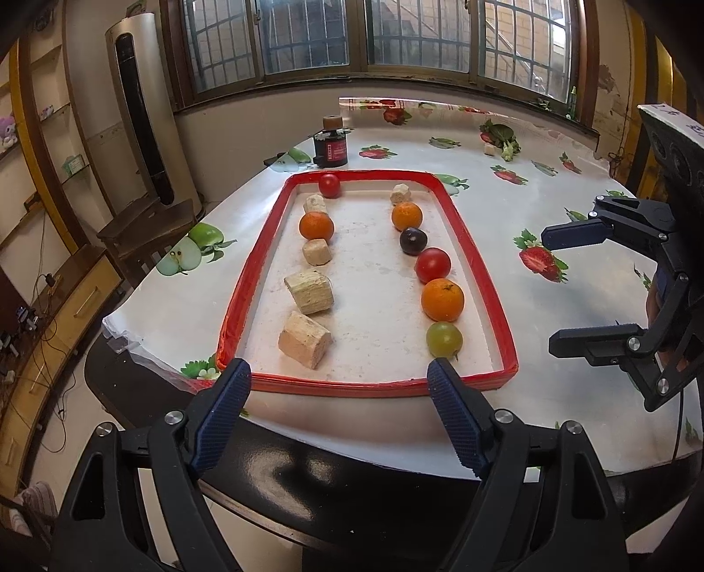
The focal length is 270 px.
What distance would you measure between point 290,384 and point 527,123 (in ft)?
2.681

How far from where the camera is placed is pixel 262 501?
0.111 metres

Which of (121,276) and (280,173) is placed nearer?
(280,173)

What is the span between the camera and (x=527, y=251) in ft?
0.870

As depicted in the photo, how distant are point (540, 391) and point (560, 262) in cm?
18.5

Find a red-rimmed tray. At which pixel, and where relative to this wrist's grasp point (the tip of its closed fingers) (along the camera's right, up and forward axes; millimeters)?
(255,264), offset (-75, 57, 109)

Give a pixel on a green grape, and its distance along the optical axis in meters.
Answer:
(445, 339), 0.174 meters

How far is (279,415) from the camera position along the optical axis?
16.2 centimetres

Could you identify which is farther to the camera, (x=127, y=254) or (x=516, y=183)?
(x=127, y=254)

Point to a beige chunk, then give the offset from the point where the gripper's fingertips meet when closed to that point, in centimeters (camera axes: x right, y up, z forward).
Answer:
(401, 192), offset (7.7, 15.2, 18.1)

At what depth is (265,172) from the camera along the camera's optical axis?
0.399 metres

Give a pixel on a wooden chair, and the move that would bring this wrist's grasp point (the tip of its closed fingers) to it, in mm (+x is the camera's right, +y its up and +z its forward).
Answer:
[145,225], offset (-883, 327, 863)

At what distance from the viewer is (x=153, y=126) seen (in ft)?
3.957

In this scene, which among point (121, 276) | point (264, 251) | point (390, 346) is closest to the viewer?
point (390, 346)

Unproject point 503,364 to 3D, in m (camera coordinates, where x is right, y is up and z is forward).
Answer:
(0.118, -0.054, 0.163)

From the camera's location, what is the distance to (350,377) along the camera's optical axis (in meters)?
0.181

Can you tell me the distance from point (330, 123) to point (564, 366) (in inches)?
18.15

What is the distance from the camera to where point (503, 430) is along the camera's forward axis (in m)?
0.063

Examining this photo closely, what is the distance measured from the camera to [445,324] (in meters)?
0.182

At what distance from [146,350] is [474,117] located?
81.9cm

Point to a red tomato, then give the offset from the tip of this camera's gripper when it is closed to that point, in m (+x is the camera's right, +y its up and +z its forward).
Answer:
(434, 265), offset (0.082, 0.055, 0.091)

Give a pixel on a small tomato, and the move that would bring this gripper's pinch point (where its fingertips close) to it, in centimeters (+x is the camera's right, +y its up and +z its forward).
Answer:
(329,185), offset (-1.2, 17.1, 21.0)

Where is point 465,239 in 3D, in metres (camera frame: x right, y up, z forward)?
(0.128, 0.050, 0.249)
